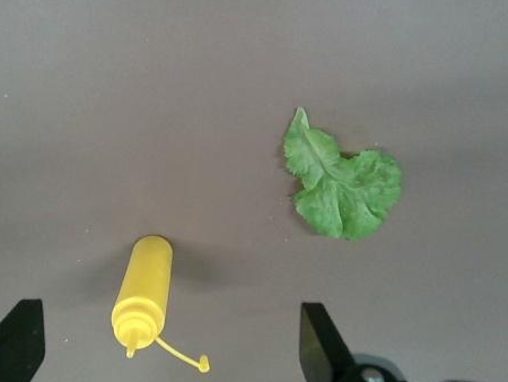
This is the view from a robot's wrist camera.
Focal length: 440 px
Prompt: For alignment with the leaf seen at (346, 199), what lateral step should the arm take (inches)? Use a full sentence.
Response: The left-right offset of the leaf seen at (346, 199) with respect to the end effector is 7 inches right.

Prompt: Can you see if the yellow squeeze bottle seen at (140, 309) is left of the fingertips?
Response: yes

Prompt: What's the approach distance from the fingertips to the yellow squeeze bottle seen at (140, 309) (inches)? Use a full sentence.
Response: Ignoring sideways offset, the yellow squeeze bottle seen at (140, 309) is ahead of the fingertips along the gripper's pointing direction by 8 inches.

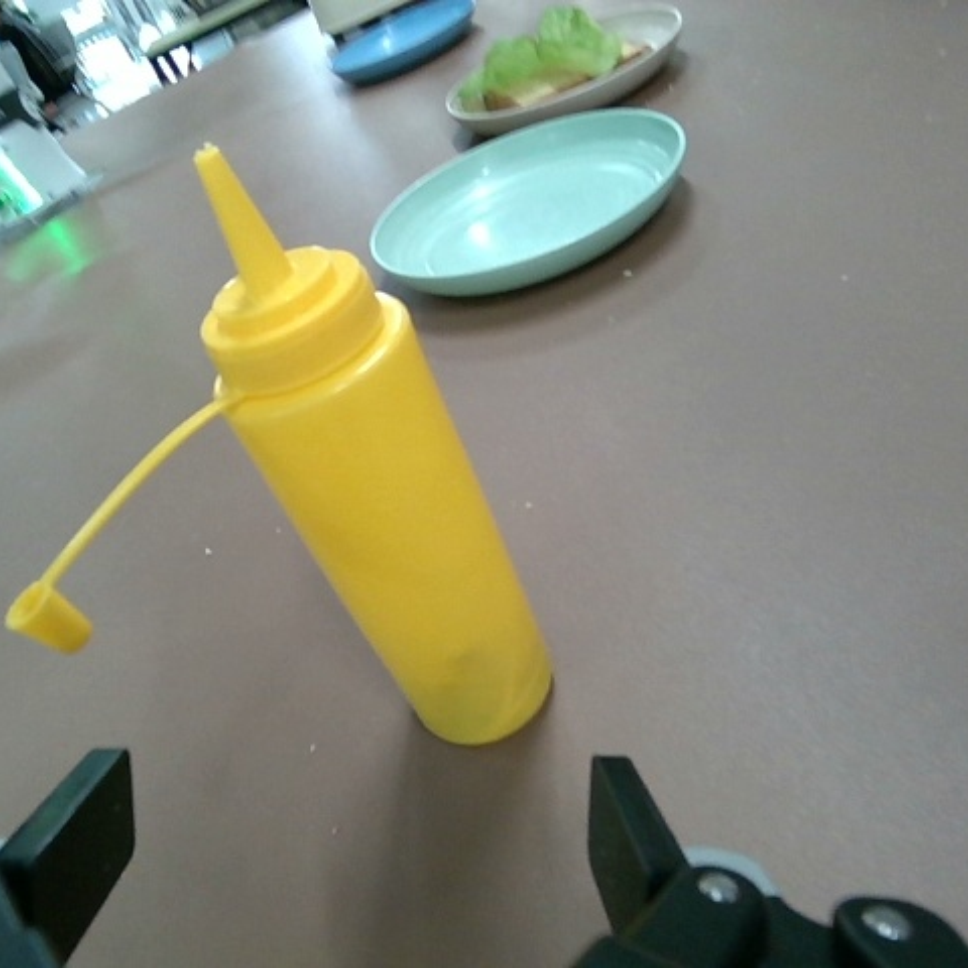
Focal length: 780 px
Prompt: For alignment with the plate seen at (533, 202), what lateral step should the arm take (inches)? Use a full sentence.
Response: The left-right offset of the plate seen at (533, 202) with respect to the end effector is 3 inches right.

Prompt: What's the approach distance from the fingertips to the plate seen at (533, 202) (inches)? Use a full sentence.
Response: Ignoring sideways offset, the plate seen at (533, 202) is ahead of the fingertips along the gripper's pointing direction by 14 inches.

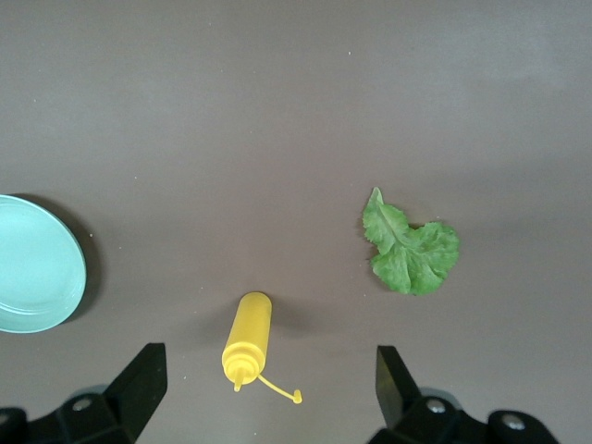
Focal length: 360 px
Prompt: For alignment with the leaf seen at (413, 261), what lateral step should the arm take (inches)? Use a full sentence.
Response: The left-right offset of the leaf seen at (413, 261) with respect to the end effector is 7 inches right.

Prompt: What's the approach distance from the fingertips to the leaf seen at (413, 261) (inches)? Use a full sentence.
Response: Ignoring sideways offset, the leaf seen at (413, 261) is ahead of the fingertips along the gripper's pointing direction by 13 inches.

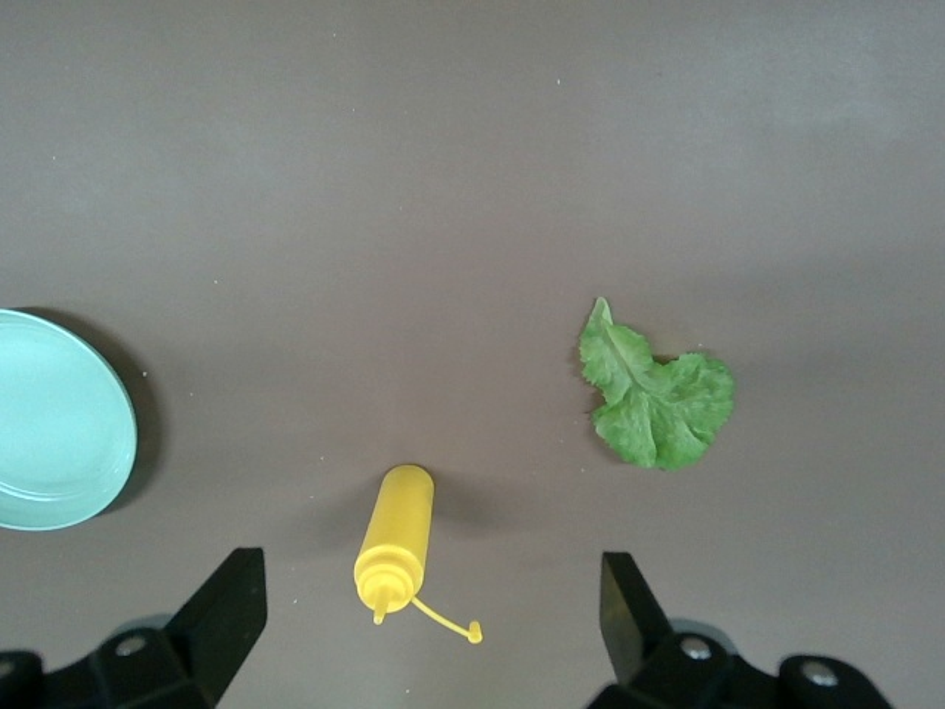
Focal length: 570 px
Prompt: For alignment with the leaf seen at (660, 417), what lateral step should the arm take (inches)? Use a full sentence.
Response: The left-right offset of the leaf seen at (660, 417) with respect to the end effector is 7 inches right.

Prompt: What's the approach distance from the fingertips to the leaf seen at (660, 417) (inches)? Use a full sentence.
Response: Ignoring sideways offset, the leaf seen at (660, 417) is ahead of the fingertips along the gripper's pointing direction by 13 inches.

